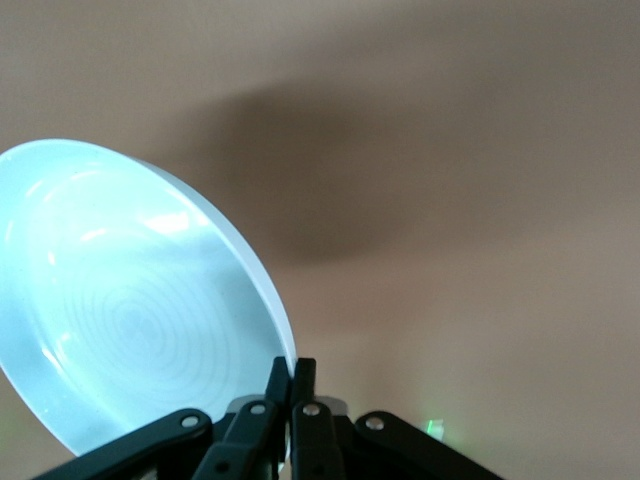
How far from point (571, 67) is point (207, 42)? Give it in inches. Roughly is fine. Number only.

13

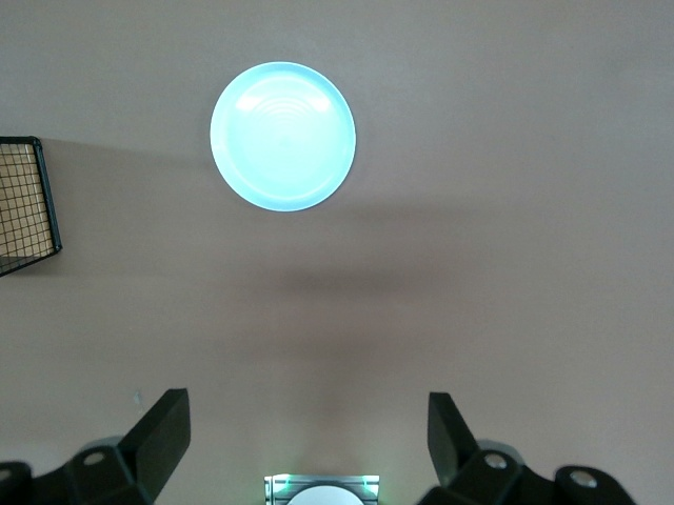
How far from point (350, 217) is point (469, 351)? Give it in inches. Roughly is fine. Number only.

11

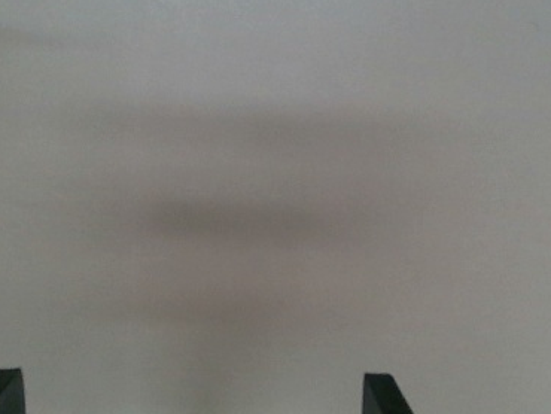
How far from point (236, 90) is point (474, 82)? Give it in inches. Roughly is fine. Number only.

9

